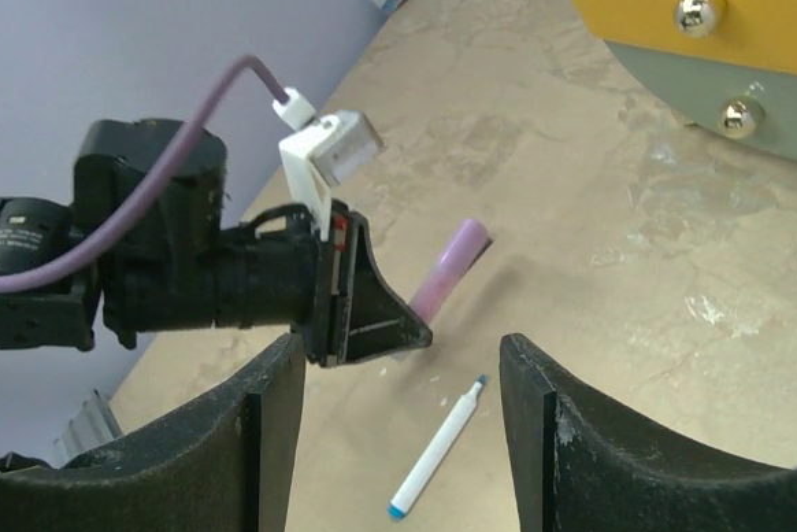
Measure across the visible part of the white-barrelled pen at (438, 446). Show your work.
True size ≈ 11.2 cm
Endpoints: (392, 517), (485, 377)
Apparent size = √((485 - 392)² + (517 - 377)²) = 168 px
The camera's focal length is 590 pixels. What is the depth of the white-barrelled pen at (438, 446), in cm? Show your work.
Depth = focal length · true size / apparent size = 590 · 11.2 / 168 = 39.3 cm
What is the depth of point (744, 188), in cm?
36.7
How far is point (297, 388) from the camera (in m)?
0.136
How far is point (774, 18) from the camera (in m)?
0.256
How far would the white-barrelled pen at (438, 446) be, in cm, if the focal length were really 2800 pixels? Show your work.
Depth = focal length · true size / apparent size = 2800 · 11.2 / 168 = 186.7 cm
